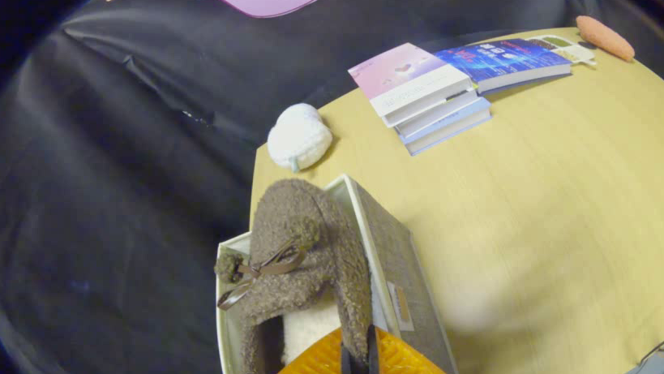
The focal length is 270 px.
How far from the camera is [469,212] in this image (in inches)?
12.40

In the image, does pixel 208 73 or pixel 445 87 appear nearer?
pixel 445 87

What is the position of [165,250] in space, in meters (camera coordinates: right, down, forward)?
(-0.362, 0.134, 0.477)

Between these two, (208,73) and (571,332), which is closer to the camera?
(571,332)

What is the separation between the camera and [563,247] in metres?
0.213

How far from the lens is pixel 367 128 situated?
537mm

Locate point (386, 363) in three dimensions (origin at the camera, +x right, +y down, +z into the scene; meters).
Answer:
(0.022, 0.086, 0.088)

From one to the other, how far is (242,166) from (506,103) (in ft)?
2.359

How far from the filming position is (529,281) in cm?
21.9

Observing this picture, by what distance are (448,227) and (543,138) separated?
0.232 m

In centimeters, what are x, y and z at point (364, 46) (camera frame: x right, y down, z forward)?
(7.7, -47.8, 67.5)

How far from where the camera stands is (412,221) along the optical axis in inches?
14.12

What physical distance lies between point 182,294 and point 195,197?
279 mm

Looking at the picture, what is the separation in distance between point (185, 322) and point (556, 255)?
65.6 centimetres

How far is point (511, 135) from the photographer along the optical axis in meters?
0.348

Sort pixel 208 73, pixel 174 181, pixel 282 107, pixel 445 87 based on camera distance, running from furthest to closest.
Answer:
pixel 282 107
pixel 208 73
pixel 174 181
pixel 445 87

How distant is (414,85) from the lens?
38.7 cm

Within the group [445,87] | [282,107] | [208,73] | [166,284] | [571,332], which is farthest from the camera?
[282,107]

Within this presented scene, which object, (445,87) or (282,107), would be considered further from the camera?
(282,107)

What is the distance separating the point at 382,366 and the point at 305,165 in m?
0.461

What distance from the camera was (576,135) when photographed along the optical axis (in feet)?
0.914

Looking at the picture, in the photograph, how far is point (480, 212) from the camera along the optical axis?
30.6cm

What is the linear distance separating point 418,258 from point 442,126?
238 millimetres
